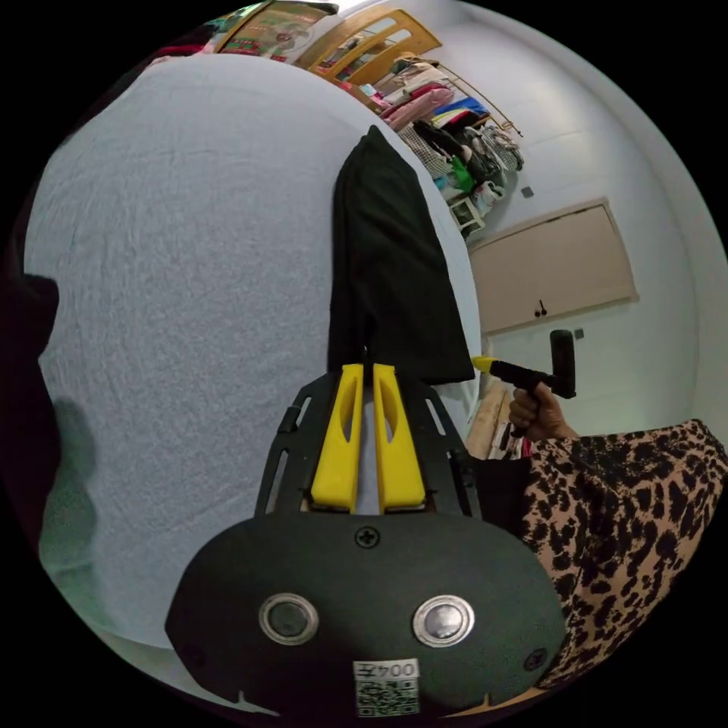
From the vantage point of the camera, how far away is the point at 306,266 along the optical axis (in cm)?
18.3

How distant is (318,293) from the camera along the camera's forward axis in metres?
0.187

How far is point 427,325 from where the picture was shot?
0.300m

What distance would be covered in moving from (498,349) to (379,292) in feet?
8.650

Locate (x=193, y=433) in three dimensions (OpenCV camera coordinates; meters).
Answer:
(-0.107, 0.038, 0.103)

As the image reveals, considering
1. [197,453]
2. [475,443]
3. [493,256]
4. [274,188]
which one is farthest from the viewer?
[493,256]

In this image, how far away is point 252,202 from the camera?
14.7 centimetres

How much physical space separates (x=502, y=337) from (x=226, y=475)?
2.792 metres

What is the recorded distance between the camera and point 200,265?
11.6 cm

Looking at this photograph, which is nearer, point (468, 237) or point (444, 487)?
point (444, 487)

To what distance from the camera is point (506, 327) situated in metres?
2.120

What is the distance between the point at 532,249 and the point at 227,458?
267.0 centimetres

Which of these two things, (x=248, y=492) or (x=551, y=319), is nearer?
(x=248, y=492)

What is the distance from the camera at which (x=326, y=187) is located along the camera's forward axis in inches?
8.56

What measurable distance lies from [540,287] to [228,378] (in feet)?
8.630

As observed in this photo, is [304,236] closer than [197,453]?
No

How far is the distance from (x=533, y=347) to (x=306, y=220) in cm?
272.8

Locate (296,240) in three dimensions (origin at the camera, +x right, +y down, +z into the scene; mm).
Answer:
(-67, -126, 179)

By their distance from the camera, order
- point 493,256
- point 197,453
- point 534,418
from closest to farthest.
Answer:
point 197,453
point 534,418
point 493,256

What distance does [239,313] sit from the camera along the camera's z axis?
0.136m

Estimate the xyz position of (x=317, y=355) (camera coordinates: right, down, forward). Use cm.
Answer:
(-4.1, -1.3, 17.7)

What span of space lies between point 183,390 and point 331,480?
110 mm

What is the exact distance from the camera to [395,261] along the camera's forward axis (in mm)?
275
